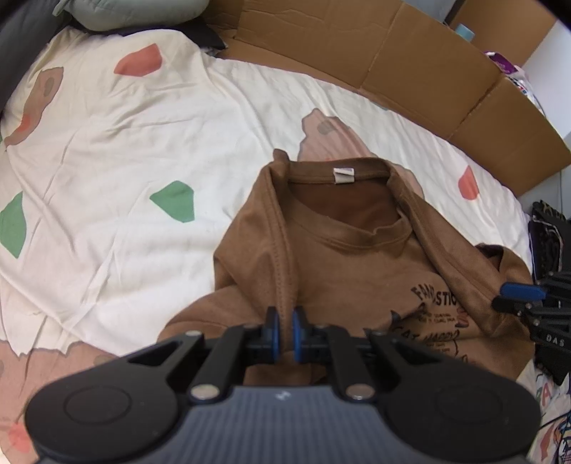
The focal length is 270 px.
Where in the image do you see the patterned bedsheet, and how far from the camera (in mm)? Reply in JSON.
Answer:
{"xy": [118, 150], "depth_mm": 237}

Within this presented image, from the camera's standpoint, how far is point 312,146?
12.16 inches

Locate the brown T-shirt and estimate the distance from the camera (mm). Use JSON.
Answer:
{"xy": [357, 271], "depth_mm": 227}

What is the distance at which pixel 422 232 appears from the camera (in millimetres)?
246

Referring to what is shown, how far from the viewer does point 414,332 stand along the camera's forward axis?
189mm

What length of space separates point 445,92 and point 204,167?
46.3 centimetres

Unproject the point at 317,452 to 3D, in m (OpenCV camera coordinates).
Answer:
(0.006, 0.038, 0.038)

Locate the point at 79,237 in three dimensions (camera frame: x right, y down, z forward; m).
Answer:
(-0.192, -0.010, 0.192)

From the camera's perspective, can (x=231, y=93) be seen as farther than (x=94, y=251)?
Yes

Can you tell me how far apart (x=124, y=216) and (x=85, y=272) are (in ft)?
0.212

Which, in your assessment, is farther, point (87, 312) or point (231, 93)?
point (231, 93)

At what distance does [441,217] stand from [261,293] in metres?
0.223

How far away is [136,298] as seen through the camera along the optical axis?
19.3 cm

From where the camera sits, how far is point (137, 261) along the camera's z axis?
0.664 feet

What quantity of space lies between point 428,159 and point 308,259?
1.036 ft

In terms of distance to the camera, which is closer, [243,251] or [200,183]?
[243,251]

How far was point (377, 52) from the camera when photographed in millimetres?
371

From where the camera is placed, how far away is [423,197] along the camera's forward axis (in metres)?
0.331

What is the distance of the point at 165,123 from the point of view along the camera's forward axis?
0.265 m
